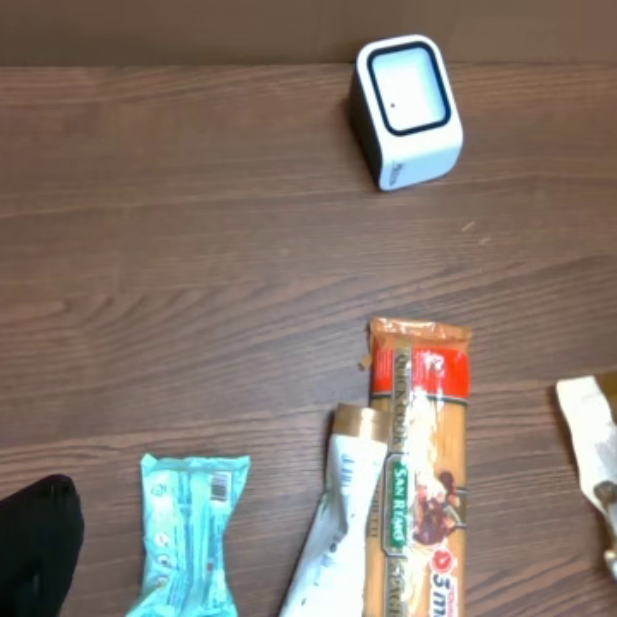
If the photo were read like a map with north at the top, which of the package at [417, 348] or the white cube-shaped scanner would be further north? the white cube-shaped scanner
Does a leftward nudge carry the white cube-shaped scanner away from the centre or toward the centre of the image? toward the centre
